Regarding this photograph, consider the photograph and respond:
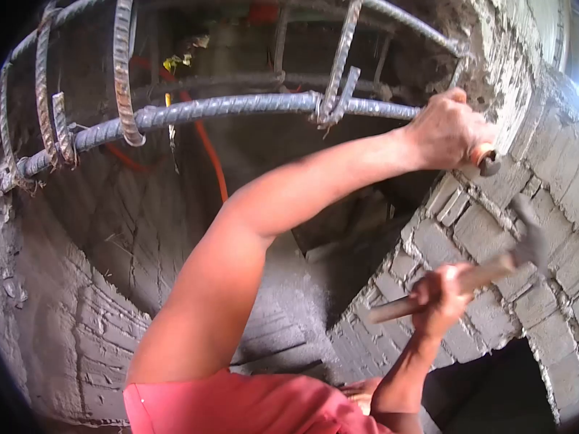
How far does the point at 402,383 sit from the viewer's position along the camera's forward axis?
0.26 meters

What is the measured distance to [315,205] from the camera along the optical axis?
0.27 meters

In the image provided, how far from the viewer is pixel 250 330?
1753mm

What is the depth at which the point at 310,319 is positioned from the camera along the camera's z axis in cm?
241.4

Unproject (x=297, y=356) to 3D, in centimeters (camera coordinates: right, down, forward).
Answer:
(3.8, 102.4, 139.1)

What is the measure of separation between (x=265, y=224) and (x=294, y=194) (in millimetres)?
49

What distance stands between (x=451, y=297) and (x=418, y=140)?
0.20m

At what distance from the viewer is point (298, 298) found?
2.59 m

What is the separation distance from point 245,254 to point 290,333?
1.77 m

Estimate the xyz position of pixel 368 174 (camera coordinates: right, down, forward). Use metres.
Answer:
(0.094, -0.051, 0.248)

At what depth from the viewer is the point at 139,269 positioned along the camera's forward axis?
58.6cm

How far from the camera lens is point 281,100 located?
6.43 inches

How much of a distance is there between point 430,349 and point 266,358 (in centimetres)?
154.2

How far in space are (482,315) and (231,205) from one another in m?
1.02

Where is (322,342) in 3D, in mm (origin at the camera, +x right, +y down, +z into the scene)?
(347, 1430, 2217)

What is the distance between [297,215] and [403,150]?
0.503ft

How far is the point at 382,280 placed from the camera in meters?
1.17

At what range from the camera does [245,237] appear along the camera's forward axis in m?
0.24
